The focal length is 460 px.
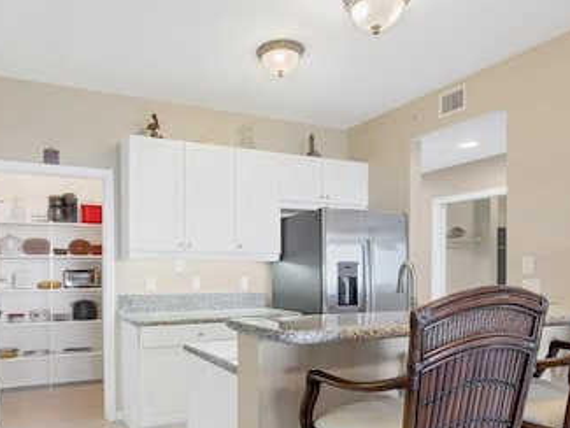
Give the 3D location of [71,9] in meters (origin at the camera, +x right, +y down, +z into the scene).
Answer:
(-1.32, -1.23, 2.76)

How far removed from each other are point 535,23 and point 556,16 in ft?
0.36

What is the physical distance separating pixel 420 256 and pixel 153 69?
313 centimetres

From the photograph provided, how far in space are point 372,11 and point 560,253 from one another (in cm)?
208

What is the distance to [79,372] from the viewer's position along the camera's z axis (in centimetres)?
485

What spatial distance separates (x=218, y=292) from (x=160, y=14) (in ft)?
8.03

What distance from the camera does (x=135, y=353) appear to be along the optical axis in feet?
11.1

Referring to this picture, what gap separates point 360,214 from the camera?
412 cm

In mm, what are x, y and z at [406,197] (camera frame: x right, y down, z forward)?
(1116, -129, 4604)

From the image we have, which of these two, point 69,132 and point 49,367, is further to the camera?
point 49,367

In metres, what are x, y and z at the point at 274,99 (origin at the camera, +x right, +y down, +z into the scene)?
(-0.14, -1.04, 4.38)

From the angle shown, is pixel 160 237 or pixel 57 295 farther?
pixel 57 295

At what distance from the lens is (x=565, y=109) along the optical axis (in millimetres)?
3391

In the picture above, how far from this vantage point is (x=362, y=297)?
13.2 ft

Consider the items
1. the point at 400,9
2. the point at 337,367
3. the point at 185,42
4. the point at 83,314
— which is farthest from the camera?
the point at 83,314

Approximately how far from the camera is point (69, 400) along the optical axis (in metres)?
4.16

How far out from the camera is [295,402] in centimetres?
156

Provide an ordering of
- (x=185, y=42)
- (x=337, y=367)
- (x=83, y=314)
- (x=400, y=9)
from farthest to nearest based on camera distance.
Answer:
(x=83, y=314) > (x=185, y=42) > (x=400, y=9) > (x=337, y=367)

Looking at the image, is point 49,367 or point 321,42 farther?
point 49,367

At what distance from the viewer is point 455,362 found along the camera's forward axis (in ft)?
3.95

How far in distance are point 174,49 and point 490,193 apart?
4.00 m

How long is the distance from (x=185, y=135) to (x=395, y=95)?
1963 millimetres

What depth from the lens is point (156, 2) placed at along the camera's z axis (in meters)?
2.76
